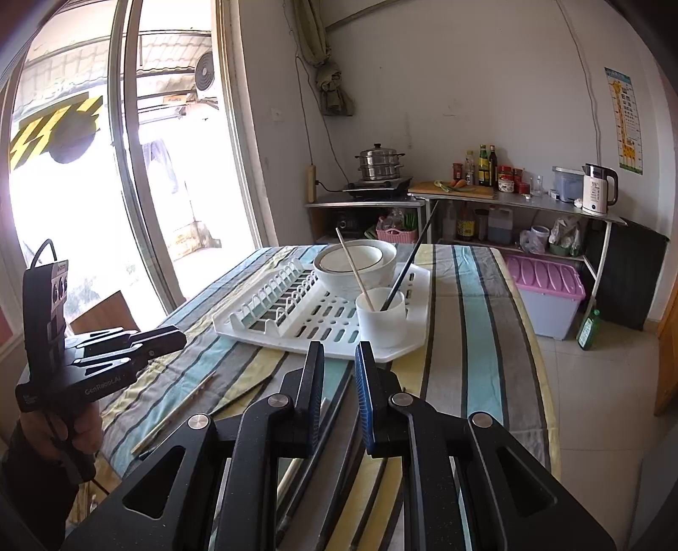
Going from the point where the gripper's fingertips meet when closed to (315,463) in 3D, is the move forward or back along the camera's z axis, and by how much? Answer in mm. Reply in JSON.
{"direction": "forward", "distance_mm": 94}

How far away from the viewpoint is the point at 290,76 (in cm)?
120.6

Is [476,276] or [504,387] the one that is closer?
[504,387]

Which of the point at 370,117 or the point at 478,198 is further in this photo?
the point at 370,117

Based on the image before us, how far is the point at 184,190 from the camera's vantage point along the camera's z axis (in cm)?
255.0

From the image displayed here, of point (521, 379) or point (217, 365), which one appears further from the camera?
point (217, 365)

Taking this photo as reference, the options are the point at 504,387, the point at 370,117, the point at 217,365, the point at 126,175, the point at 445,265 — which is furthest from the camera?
the point at 370,117

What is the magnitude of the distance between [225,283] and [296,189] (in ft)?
3.271

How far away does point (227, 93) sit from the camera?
105.1cm

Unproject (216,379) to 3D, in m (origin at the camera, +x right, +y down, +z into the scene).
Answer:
(-0.183, 0.145, 0.349)

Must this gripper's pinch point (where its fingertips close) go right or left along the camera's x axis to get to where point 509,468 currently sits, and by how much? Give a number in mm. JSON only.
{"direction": "right", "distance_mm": 47}

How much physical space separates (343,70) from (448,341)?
1926 millimetres

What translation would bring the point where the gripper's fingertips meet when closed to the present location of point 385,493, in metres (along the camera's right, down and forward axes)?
(0.044, 0.160, 0.054)

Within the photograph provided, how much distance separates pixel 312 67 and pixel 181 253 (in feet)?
10.364

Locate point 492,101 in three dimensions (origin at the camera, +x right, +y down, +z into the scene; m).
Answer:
(0.930, -1.097, 1.064)

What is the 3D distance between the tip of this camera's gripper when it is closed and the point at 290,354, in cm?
27.4

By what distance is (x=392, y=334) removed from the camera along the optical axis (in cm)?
34.1

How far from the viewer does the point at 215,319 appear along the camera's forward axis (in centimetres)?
46.9

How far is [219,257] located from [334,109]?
2294 millimetres

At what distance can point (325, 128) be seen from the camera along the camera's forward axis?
1.561 meters

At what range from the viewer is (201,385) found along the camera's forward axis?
0.334 m

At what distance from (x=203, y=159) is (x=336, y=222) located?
2.119 meters

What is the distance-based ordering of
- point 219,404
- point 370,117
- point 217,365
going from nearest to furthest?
1. point 219,404
2. point 217,365
3. point 370,117

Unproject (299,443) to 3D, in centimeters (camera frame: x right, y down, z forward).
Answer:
(-1.1, 4.5, 6.3)

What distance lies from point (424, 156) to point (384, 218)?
54.2cm

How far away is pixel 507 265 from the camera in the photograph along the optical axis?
1.256 m

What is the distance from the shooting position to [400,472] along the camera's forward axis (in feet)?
0.659
